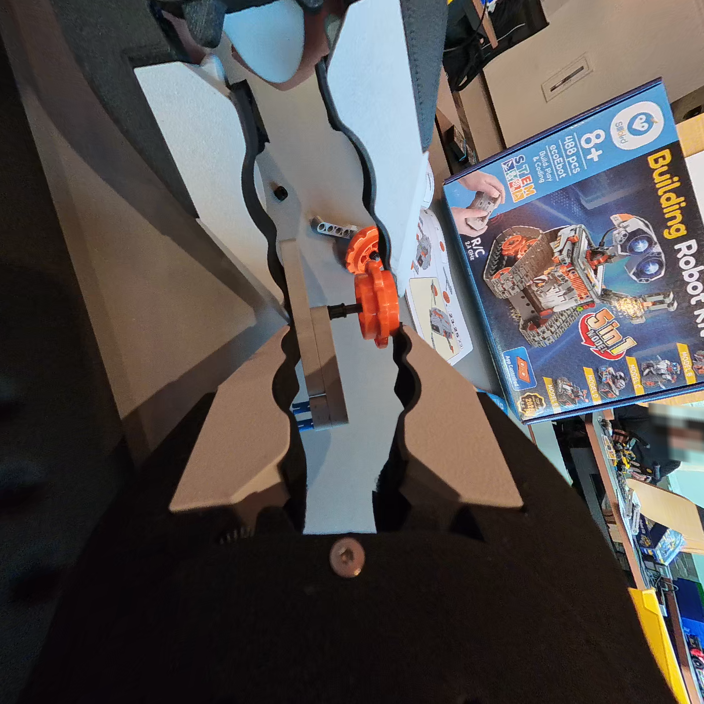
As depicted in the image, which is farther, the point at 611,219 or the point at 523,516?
the point at 611,219

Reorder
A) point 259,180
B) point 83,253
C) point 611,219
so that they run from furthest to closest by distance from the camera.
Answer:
point 611,219 → point 259,180 → point 83,253

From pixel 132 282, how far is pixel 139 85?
6.4cm

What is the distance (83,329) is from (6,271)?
0.021 m

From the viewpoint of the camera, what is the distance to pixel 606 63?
4989 millimetres

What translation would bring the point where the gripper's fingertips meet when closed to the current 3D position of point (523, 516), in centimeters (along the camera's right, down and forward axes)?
(3.6, 4.7, -9.3)

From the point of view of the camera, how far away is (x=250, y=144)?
9.6 cm

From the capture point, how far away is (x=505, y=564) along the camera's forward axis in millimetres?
49

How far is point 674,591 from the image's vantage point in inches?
71.18

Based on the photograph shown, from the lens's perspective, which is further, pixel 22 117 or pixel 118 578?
pixel 22 117

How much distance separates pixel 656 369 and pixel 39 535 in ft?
1.603

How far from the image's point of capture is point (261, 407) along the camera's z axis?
86mm

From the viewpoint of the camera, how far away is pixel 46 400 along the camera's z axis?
0.079 metres

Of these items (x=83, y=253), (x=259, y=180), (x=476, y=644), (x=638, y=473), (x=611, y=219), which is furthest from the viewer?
(x=638, y=473)

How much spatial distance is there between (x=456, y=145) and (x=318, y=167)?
0.412 m

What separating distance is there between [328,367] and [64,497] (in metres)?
0.090

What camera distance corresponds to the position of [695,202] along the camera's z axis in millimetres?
302

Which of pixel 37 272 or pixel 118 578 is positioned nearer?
pixel 118 578

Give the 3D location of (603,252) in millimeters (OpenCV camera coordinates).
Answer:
(278, -110, 326)

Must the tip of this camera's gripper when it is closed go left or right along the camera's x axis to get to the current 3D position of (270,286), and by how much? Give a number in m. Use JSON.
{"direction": "left", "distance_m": 0.034}

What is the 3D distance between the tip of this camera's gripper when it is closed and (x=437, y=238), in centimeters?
24.8

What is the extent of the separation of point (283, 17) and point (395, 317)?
0.344ft

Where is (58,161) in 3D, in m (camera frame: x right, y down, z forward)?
(-0.107, -0.070, 0.108)

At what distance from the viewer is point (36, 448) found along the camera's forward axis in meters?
0.075

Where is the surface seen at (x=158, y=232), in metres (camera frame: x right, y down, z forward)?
(-0.084, -0.052, 0.128)

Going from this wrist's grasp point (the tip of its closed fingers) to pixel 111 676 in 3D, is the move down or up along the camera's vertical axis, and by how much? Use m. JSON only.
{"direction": "down", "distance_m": 0.056}

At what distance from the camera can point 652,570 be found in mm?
1603
